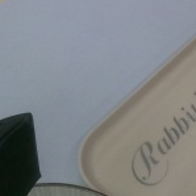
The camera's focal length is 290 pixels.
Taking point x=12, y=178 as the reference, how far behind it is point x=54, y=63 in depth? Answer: About 9.2 inches.
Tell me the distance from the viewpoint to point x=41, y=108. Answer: About 11.0 inches.
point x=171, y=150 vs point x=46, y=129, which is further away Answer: Point x=46, y=129.
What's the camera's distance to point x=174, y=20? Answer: About 12.9 inches.
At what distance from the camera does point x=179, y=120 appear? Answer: About 9.6 inches.
